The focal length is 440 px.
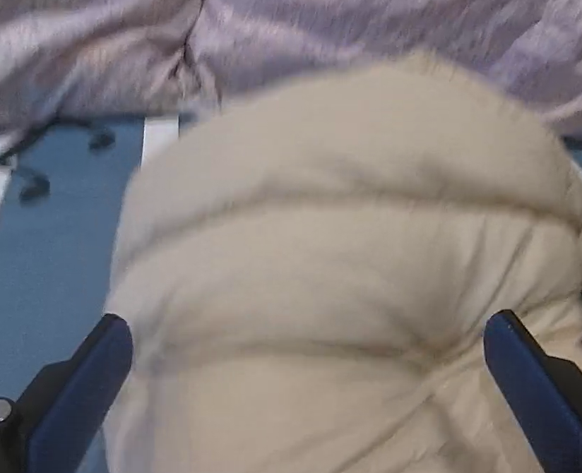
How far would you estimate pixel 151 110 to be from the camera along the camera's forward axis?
0.331 metres

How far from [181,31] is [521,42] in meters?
0.306

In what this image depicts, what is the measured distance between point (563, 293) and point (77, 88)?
0.345 m

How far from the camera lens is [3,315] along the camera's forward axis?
7.67 inches

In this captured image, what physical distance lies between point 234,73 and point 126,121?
0.320 ft

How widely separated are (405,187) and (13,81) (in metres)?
0.301

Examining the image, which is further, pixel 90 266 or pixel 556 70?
pixel 556 70

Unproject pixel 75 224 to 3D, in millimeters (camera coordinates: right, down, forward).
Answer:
(-135, -5, 248)

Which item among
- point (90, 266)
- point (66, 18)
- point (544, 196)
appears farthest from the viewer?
point (66, 18)

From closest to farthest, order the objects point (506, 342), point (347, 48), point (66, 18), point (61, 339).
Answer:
1. point (506, 342)
2. point (61, 339)
3. point (66, 18)
4. point (347, 48)

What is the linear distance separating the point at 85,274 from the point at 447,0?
0.334 meters

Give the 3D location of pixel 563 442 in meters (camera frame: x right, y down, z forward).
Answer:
(0.053, 0.042, 0.066)

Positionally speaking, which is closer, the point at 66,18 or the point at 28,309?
the point at 28,309

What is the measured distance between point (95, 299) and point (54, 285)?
2.7 cm

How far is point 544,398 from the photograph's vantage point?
2.99 inches

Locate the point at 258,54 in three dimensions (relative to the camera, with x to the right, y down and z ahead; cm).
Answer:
(-2.7, -14.5, 32.5)

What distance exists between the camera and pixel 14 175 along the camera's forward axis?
10.63 inches

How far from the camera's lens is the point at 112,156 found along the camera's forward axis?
0.984 feet

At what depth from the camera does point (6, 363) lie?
6.97 inches

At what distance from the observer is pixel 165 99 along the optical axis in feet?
1.083

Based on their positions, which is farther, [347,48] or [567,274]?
[347,48]

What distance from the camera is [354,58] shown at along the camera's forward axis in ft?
1.083

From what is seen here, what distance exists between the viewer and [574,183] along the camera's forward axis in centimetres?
18.4
